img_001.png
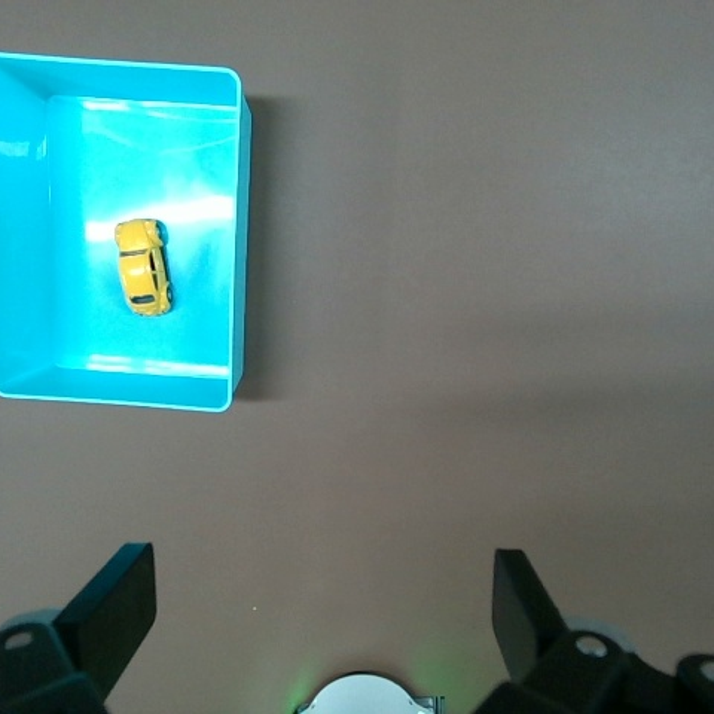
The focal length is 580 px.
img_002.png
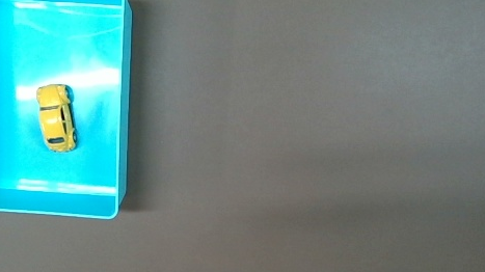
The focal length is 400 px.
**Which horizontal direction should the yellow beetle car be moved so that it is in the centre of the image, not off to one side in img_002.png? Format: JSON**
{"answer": "right"}

